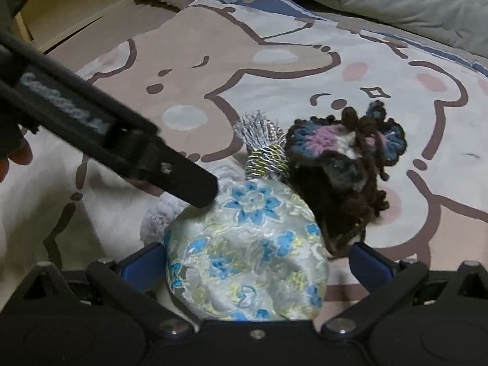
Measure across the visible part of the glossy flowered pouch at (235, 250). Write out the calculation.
Physical size ≈ 7.6 cm
Edges: (166, 252), (325, 248)
Size in pixels = √((325 - 166)² + (252 - 248)²) = 159 px
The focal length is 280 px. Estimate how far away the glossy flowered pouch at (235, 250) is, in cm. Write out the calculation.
Distance = focal length · physical size / size in pixels = 280 · 7.6 / 159 = 13.4 cm
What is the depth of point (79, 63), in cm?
46.4
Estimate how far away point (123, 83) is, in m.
0.370
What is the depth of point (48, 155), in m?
0.272
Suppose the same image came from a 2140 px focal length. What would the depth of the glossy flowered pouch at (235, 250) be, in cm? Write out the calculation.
Distance = focal length · physical size / size in pixels = 2140 · 7.6 / 159 = 102.3 cm
